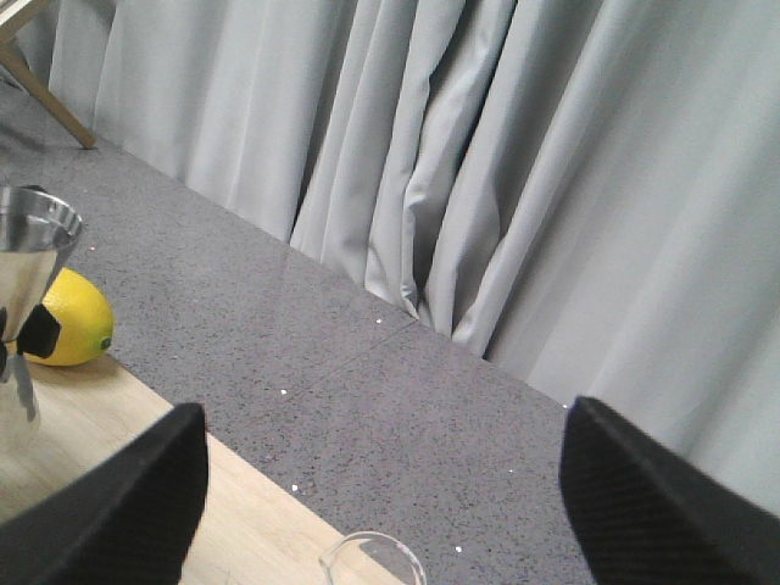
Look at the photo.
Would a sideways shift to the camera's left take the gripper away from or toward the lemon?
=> toward
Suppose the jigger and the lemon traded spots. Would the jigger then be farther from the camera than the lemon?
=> yes
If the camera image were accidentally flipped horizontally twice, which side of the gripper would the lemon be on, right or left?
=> left
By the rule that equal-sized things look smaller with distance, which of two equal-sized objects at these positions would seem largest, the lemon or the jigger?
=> the jigger
